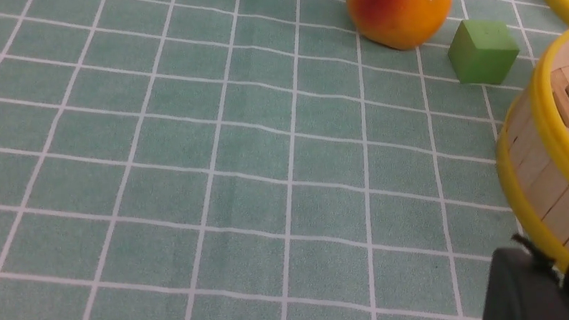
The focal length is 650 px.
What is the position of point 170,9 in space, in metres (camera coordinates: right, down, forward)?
(-0.085, -0.113, 0.484)

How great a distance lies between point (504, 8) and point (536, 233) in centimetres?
24.4

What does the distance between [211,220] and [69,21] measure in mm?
196

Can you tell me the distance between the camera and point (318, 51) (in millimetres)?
478

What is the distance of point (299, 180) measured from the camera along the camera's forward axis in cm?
39.4

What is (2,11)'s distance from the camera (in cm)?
45.6

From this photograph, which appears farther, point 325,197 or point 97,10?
point 97,10

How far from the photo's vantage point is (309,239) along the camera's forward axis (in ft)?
1.202

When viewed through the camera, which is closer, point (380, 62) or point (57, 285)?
point (57, 285)

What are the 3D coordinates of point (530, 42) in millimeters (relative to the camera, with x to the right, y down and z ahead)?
(202, -97, 526)

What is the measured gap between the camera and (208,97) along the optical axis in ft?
1.405

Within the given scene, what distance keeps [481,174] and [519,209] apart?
0.114 feet

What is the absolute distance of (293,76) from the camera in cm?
45.4

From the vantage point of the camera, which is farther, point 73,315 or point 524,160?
point 524,160

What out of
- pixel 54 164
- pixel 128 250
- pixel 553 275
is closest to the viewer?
pixel 553 275

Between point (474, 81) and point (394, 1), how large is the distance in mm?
88

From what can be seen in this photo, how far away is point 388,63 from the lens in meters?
0.480

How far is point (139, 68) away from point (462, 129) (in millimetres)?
225

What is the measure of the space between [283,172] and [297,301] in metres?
0.087

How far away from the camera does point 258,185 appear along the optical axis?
386 millimetres

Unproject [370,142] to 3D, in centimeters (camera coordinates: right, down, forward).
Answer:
(5.7, -1.2, 42.4)

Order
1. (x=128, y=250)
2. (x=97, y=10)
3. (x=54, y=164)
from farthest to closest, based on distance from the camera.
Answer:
1. (x=97, y=10)
2. (x=54, y=164)
3. (x=128, y=250)

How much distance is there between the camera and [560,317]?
9.2 centimetres
